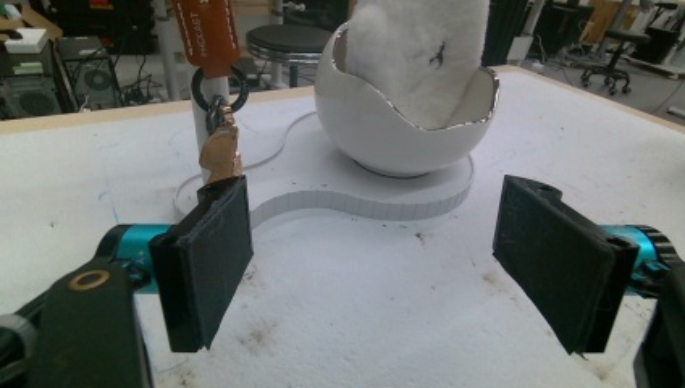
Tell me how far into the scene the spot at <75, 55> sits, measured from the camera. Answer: 125 centimetres
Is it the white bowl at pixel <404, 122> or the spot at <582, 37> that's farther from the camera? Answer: the spot at <582, 37>
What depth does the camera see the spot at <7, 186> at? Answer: 23 centimetres
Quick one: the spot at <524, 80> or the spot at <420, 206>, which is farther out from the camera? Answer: the spot at <524, 80>
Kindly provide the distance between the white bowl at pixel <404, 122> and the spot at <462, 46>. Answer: 9 centimetres
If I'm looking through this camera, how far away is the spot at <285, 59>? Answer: 104 centimetres
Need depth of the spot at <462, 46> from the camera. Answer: 26 centimetres
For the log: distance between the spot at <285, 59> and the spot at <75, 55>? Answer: 83 centimetres
